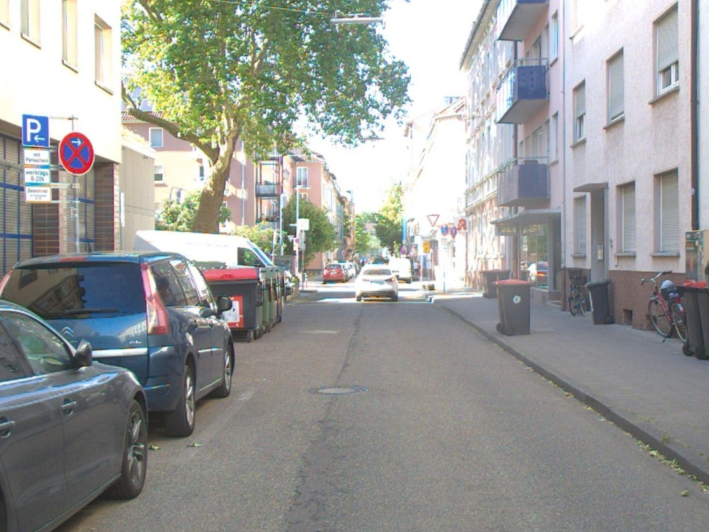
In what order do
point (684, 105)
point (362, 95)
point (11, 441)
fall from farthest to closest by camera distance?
point (362, 95), point (684, 105), point (11, 441)

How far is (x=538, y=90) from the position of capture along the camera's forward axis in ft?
99.7

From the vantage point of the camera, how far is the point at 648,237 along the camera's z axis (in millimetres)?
19614

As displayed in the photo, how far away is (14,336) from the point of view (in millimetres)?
5303

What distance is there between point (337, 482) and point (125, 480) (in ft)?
4.72

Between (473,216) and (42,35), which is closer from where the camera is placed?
(42,35)

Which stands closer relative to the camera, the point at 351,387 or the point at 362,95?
the point at 351,387

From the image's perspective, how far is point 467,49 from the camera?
5373 centimetres

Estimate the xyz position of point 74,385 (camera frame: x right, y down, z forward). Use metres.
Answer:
(-1.54, 0.63, 5.72)

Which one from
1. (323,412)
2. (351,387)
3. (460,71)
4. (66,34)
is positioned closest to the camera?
(323,412)

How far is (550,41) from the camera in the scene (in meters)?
30.2

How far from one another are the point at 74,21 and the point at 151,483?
16.4 metres

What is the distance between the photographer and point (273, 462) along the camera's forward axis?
8.03 meters

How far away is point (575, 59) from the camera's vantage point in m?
26.5

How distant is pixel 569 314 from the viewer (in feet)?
83.0

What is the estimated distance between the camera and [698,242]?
15.7 metres

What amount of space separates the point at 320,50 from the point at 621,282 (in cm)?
2542

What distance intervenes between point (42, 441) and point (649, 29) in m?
16.9

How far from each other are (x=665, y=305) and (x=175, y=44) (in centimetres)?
2543

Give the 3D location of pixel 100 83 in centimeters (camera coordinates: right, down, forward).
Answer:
(-592, -405, 2418)

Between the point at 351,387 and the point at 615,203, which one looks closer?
the point at 351,387

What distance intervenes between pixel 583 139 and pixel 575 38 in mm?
2896

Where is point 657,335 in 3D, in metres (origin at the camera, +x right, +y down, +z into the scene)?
(5.48, 1.19, 18.35)
